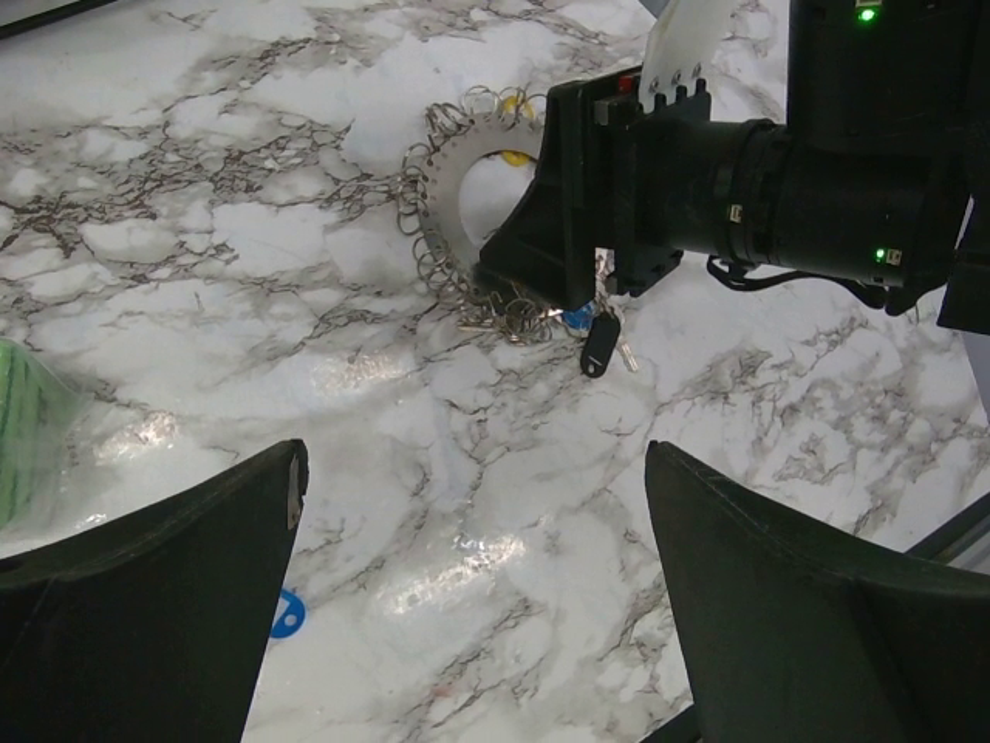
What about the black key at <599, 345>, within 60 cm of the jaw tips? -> Yes.
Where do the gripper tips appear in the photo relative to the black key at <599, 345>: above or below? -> Below.
